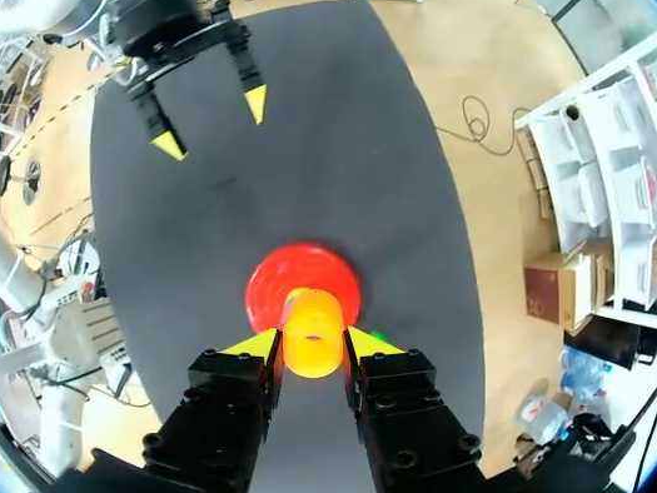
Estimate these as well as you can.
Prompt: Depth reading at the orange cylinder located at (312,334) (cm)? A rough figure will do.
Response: 11 cm

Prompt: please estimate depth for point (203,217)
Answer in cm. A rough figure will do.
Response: 39 cm

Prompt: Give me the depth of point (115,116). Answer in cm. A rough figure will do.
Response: 37 cm

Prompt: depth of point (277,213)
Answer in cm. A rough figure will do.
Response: 40 cm

